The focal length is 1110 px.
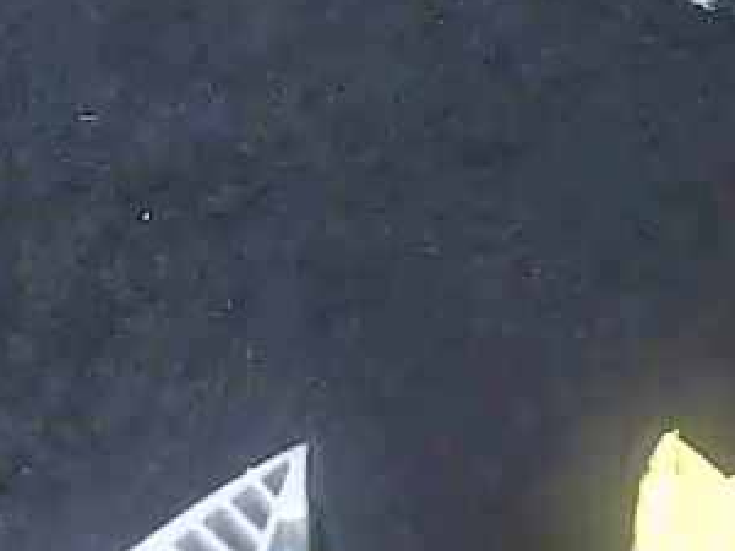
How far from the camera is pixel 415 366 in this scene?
0.18 m

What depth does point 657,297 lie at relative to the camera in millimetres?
179

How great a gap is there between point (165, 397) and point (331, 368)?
2.6cm

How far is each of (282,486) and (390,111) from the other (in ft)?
0.25

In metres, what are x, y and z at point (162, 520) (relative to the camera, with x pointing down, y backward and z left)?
(0.038, -0.172, 0.031)

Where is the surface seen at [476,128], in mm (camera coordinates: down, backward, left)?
(-24, -181, -18)

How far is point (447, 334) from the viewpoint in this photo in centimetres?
17.7

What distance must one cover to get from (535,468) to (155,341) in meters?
0.06

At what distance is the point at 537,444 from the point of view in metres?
0.17

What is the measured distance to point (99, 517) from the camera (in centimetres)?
17.1

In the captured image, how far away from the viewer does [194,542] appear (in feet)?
0.37

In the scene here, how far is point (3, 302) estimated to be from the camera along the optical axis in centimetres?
17.5

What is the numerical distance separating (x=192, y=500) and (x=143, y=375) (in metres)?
0.02

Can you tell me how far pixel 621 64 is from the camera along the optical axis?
0.605ft

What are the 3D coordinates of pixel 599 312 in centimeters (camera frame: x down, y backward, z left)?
(0.6, -17.9, -3.8)

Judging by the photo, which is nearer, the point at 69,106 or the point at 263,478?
the point at 263,478

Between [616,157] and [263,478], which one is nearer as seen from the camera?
[263,478]

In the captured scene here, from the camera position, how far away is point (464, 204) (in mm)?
180

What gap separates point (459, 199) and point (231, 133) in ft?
0.12

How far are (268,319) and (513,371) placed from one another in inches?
1.57

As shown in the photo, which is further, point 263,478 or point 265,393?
point 265,393
